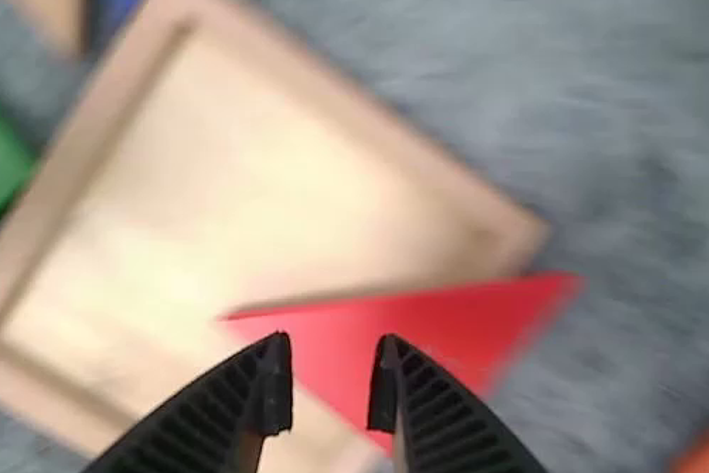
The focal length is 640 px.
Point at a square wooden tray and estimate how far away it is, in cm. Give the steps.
Location: (218, 197)
Edge pixels: (90, 456), (362, 92)
Apparent size = sqrt((362 - 90)^2 + (456 - 92)^2) = 454 px
True size ≈ 12.6 cm
Distance from the camera = focal length * true size / apparent size = 640 * 12.6 / 454 = 17.8 cm
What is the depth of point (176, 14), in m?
0.16
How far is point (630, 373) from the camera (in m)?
0.19
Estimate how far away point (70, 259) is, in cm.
17.9
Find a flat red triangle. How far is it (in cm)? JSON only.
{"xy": [457, 319], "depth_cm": 17.6}
